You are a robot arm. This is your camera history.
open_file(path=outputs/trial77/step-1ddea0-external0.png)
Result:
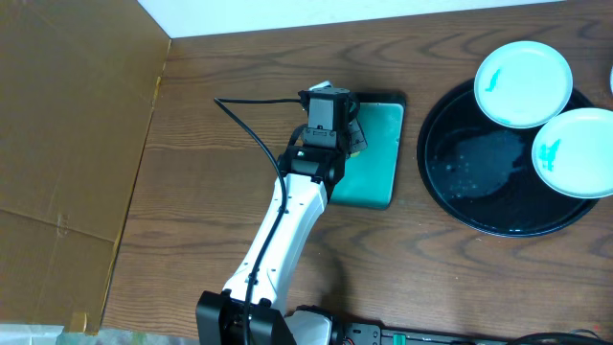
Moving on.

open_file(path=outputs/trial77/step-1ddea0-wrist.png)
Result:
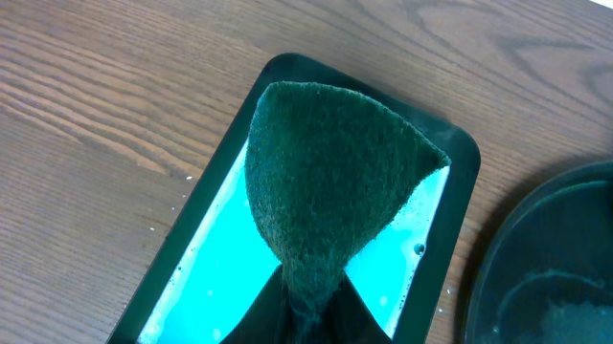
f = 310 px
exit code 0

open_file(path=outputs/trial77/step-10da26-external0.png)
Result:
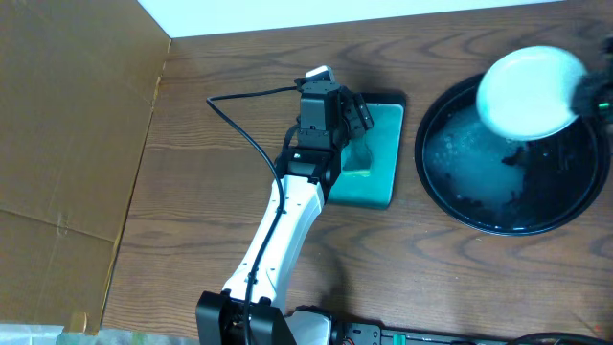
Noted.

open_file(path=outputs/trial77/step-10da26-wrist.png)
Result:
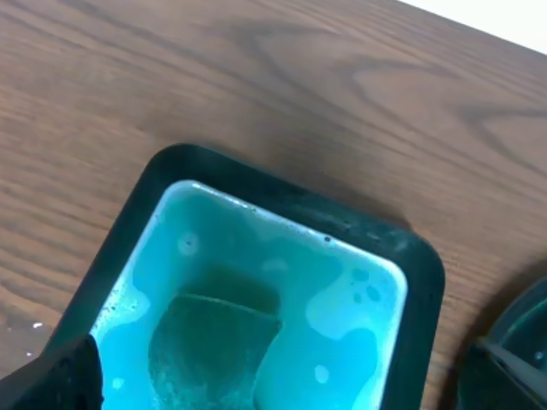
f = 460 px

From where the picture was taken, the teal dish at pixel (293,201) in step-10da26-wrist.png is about 28.7 cm away.
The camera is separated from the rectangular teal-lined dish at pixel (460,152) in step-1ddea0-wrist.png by 25.1 cm.
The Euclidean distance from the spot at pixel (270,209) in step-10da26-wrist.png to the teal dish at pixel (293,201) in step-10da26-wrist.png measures 1.8 cm.
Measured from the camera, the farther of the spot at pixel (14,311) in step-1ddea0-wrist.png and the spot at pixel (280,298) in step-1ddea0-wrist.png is the spot at pixel (14,311) in step-1ddea0-wrist.png.
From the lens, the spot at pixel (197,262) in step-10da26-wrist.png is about 28.2 cm away.
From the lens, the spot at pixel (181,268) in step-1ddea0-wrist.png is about 23.2 cm away.
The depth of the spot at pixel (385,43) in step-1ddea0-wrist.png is 30.7 cm.
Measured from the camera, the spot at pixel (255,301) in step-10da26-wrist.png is 28.0 cm away.
